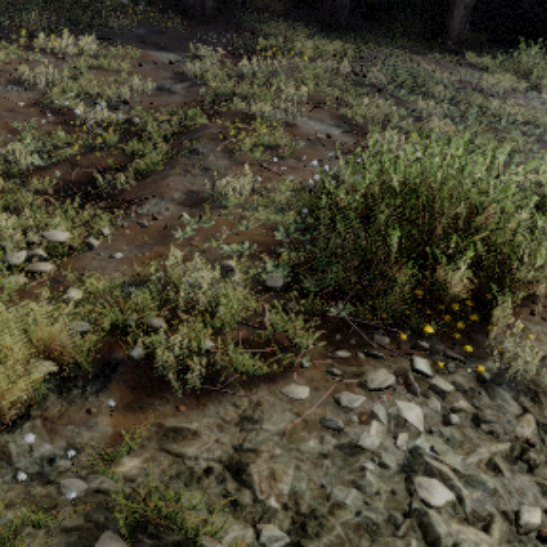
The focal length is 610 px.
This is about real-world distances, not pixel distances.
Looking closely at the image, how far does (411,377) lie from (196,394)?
109 centimetres

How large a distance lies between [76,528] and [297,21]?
10162 millimetres

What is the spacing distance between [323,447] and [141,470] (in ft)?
2.53

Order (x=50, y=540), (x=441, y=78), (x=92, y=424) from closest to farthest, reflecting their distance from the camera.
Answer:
(x=50, y=540)
(x=92, y=424)
(x=441, y=78)

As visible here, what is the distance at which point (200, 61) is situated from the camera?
8721 millimetres

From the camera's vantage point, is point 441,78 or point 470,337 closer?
point 470,337

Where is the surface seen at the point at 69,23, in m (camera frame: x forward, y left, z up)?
(9.00, 2.78, 3.50)

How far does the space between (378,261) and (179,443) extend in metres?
1.98

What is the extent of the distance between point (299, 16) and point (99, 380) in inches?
396

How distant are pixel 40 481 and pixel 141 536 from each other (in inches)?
18.2

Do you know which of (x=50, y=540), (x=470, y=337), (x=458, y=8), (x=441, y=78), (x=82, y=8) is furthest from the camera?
(x=458, y=8)

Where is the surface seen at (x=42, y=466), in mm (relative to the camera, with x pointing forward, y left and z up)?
(2505, 873, -750)

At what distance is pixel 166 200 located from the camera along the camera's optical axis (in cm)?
481

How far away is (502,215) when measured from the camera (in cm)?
383

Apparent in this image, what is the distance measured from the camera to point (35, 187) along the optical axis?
18.6 ft

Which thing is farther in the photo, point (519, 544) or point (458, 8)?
point (458, 8)

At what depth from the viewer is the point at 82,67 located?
25.9 feet

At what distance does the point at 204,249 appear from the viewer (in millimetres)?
4030

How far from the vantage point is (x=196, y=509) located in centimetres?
239

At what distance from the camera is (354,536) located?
92.5 inches

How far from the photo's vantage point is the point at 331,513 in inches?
95.6

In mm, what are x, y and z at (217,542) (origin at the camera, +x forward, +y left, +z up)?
(2154, 179, -934)

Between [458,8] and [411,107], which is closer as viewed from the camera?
[411,107]
